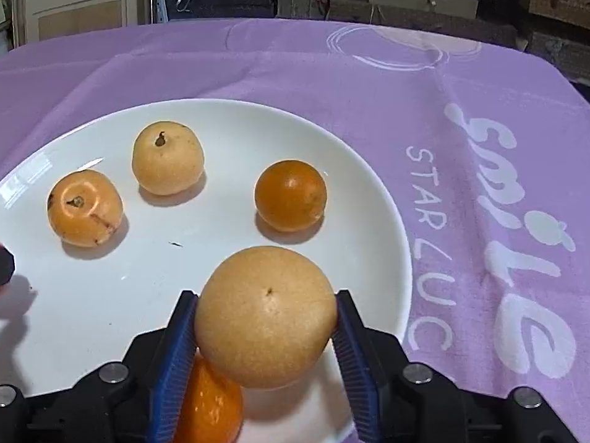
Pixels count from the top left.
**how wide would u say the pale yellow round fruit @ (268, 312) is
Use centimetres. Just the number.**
4.1

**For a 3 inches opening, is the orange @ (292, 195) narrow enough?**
Yes.

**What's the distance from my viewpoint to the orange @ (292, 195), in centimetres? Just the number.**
19.1

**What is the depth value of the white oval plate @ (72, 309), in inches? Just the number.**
7.2

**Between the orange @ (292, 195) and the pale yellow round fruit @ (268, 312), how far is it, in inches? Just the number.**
3.8

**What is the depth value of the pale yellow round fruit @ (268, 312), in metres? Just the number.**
0.103

